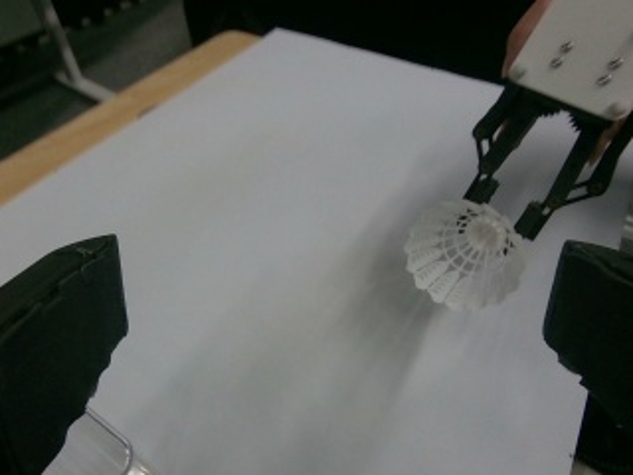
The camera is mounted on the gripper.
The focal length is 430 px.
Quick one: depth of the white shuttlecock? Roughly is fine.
273 mm
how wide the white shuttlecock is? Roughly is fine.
68 mm
